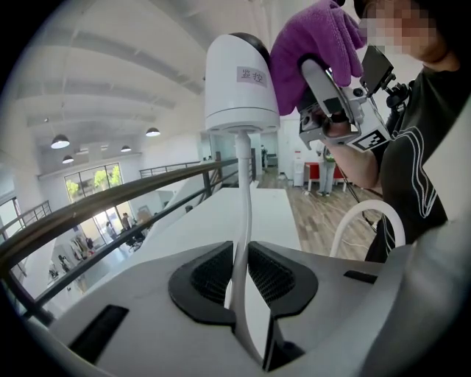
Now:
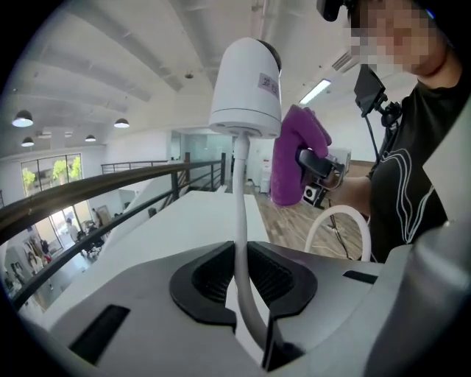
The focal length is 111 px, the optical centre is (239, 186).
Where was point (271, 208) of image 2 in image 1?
[306, 203]
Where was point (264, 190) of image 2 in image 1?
[298, 183]
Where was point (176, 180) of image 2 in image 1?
[207, 178]
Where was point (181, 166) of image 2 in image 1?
[210, 166]
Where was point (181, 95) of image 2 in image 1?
[204, 98]
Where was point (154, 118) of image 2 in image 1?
[182, 123]
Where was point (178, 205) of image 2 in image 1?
[208, 202]
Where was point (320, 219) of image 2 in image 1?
[349, 217]
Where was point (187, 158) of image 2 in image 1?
[218, 157]
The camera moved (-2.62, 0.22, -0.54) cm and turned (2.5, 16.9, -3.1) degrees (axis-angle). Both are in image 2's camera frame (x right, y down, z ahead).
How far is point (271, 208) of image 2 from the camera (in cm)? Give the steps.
Match in image 1: (306, 203)
Lens distortion: too large to triangulate
Depth by eye ≈ 281.9 cm
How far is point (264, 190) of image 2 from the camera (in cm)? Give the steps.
Match in image 1: (298, 183)
Lens distortion: small
With the camera's turn undone = (298, 183) rotated by (-2.5, -16.9, 3.1) degrees = (261, 190)
Disparity in x = 261 − 264 = -3 px, too small to triangulate
Depth by eye ≈ 421.3 cm
